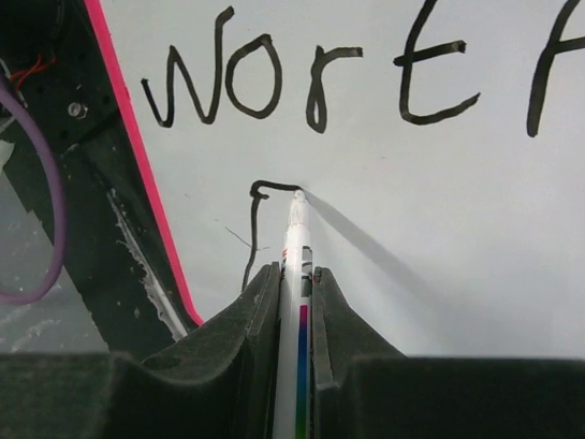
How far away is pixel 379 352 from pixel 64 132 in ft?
1.060

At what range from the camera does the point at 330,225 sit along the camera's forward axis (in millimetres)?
201

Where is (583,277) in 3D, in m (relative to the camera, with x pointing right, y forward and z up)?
(0.115, 0.177, -0.023)

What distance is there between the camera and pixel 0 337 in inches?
13.74

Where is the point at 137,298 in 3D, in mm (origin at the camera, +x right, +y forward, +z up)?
(-104, 319, -54)

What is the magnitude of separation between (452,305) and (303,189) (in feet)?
0.285

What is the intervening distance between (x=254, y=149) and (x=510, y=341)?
5.75 inches

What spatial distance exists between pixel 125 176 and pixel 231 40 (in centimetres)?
19.6

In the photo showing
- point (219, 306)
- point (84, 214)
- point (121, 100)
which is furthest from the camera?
point (84, 214)

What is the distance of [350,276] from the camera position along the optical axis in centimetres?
21.6

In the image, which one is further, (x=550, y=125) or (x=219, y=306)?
(x=219, y=306)

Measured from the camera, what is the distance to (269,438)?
9.4 cm

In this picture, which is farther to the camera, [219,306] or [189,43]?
[219,306]

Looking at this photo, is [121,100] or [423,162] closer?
[423,162]

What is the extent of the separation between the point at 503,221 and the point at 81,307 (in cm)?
28.5

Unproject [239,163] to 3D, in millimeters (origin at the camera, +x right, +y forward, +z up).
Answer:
(-21, 194, 23)

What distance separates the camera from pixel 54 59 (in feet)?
1.120

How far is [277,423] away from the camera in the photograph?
96mm

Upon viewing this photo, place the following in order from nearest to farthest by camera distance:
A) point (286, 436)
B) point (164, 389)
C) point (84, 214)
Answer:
point (164, 389) < point (286, 436) < point (84, 214)

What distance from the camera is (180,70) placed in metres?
0.174

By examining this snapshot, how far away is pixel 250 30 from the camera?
156mm

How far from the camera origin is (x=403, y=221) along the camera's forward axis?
0.187 meters
